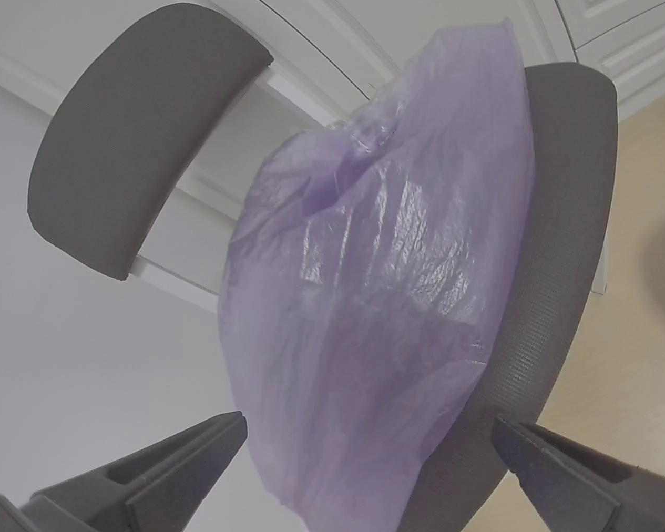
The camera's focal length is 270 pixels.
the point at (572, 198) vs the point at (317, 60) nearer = point at (572, 198)
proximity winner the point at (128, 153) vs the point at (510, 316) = point at (510, 316)
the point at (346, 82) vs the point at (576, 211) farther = point at (346, 82)
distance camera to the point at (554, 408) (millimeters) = 346
